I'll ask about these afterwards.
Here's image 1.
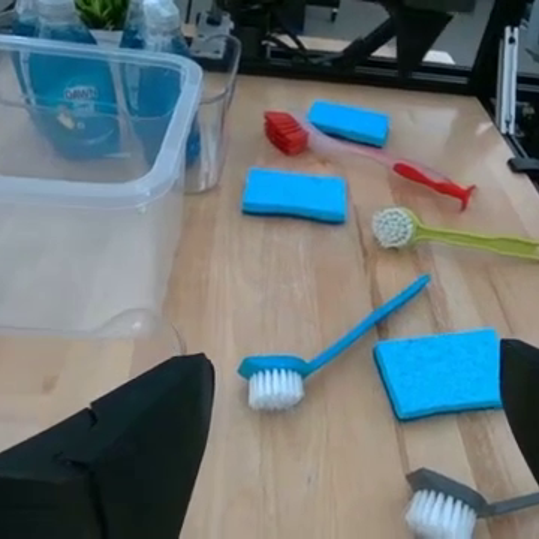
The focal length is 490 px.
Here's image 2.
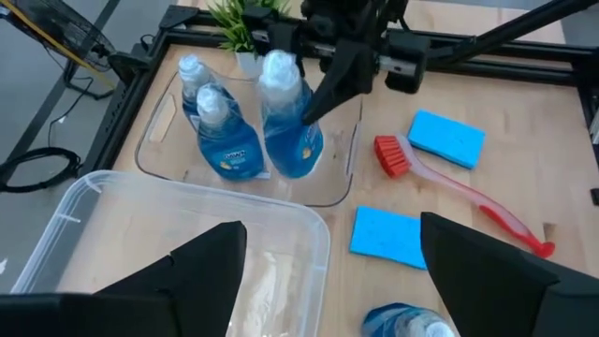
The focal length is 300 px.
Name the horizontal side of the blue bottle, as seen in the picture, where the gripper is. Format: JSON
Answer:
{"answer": "left"}
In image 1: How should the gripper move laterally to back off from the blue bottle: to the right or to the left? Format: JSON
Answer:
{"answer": "right"}
